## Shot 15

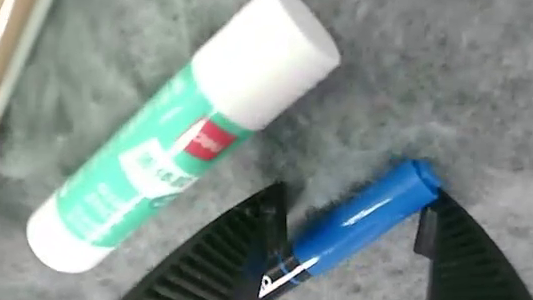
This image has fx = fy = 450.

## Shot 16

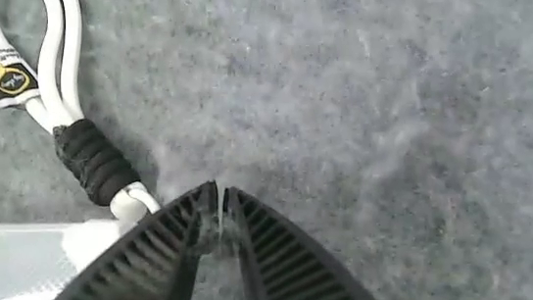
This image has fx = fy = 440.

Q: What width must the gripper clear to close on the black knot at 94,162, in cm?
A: ~1.6 centimeters
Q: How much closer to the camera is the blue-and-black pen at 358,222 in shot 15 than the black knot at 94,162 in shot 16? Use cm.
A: 3.6 centimeters
